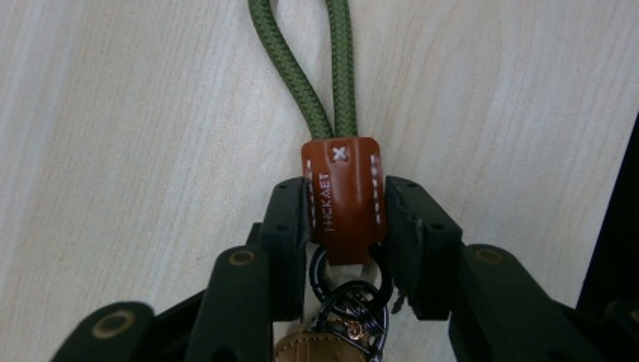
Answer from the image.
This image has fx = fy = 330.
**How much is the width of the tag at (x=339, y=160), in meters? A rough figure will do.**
0.02

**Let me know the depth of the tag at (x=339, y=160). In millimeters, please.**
84

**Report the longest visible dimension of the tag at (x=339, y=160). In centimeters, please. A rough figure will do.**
3

